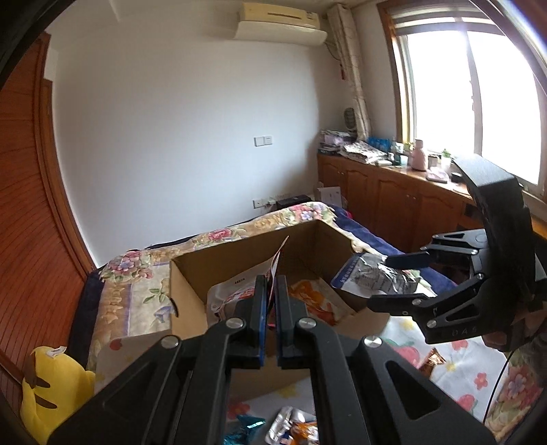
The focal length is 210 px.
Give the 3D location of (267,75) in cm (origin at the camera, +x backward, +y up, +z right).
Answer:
(-158.1, 140.7, -3.4)

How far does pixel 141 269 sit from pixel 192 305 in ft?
2.515

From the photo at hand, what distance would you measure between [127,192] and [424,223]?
236.7cm

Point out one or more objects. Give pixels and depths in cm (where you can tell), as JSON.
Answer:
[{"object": "orange packet", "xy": [315, 298], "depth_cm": 35.9}, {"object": "copper wrapper", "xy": [432, 361]}, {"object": "silver-orange packet", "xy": [294, 428]}, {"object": "open cardboard box", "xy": [191, 291], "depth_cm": 36.6}, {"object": "yellow plush toy", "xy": [51, 387]}, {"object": "red-and-white snack packet", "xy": [236, 291]}]

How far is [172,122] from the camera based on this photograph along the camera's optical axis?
1.464m

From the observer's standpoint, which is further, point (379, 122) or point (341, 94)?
point (341, 94)

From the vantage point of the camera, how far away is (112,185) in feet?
4.703

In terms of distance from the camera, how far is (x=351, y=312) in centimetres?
33.0

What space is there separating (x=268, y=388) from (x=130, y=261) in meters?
1.059

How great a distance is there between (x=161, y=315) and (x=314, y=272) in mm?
596

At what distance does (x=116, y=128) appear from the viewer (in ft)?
4.133

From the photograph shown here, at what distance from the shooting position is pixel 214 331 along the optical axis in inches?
2.86

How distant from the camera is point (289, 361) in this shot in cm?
6.9

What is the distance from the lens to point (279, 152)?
1959 millimetres

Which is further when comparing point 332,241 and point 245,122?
point 245,122

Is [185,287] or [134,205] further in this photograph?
[134,205]

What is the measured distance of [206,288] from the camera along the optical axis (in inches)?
15.31

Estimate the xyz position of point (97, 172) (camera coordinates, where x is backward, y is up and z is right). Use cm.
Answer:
(-131.9, 48.0, -151.9)
